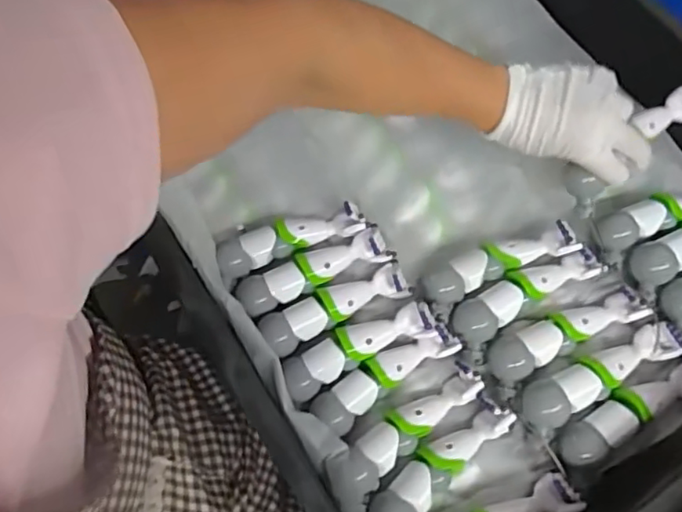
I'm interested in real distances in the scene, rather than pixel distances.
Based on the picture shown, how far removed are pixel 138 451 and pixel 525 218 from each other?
381mm

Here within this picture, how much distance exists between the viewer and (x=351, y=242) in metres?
0.511

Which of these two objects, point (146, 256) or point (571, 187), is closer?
point (571, 187)

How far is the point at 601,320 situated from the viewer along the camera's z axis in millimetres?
491

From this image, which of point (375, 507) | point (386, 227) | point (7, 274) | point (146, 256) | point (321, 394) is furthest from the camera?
point (146, 256)

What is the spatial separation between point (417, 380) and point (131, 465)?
230mm

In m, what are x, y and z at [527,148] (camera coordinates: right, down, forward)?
(0.150, -0.087, 0.479)

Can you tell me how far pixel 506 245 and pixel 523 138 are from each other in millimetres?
91

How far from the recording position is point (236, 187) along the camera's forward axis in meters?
0.545

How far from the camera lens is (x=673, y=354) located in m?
0.477

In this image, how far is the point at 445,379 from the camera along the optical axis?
19.10 inches

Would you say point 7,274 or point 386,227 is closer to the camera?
point 7,274

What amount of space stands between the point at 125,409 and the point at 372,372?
0.635 ft

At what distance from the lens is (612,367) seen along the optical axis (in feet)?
1.540

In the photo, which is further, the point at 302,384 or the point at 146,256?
the point at 146,256

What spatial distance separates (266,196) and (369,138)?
11.3cm

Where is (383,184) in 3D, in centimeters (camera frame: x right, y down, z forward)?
(4.0, -6.7, 55.1)

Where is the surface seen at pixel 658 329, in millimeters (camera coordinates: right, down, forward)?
(256, 59, 483)

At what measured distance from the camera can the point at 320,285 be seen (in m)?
0.498

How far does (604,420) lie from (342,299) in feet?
0.728

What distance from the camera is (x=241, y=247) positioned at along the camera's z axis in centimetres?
50.6

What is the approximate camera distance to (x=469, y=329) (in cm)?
48.7

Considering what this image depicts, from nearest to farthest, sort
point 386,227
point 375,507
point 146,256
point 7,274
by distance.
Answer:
point 7,274
point 375,507
point 386,227
point 146,256
